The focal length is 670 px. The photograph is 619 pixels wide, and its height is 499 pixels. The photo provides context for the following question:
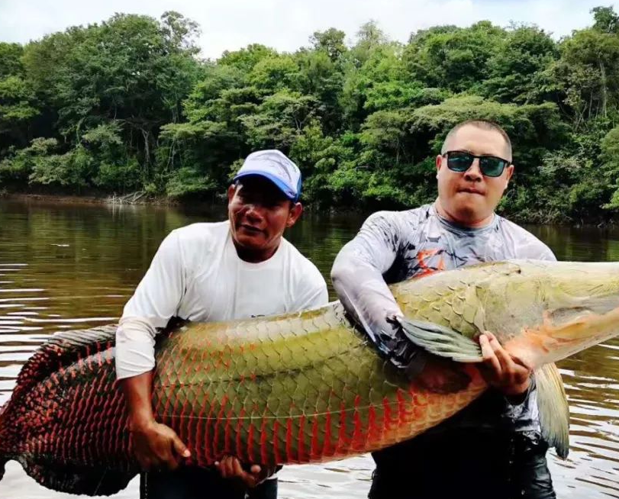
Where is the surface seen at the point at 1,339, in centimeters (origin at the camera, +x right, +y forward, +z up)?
(-334, 740, -98)

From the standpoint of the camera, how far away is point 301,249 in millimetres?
18315

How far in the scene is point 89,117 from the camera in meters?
49.7

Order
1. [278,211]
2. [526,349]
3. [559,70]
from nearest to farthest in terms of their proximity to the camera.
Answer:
1. [526,349]
2. [278,211]
3. [559,70]

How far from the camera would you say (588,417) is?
5.65m

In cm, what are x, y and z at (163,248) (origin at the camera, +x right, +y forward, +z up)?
(-57, 268, 0)

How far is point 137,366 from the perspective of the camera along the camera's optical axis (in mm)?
2482

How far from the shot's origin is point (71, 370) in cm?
280

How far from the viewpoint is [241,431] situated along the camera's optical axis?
247cm

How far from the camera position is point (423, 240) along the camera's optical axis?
2.67 m

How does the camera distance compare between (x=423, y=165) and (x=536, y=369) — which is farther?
(x=423, y=165)

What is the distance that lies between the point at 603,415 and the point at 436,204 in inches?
153

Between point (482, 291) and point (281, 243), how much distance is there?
94 centimetres

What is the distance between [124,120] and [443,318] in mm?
50646

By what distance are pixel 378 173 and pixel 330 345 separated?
35.3 meters

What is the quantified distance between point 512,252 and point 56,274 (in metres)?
10.9

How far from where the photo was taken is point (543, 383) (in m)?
2.53

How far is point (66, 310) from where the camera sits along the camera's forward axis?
357 inches

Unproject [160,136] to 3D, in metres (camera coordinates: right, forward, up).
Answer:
(-10.71, 49.42, 8.10)

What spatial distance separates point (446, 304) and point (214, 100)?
4384 centimetres

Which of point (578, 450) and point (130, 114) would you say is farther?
point (130, 114)

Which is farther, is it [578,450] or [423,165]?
[423,165]

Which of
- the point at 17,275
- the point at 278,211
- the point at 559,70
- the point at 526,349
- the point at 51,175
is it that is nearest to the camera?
the point at 526,349
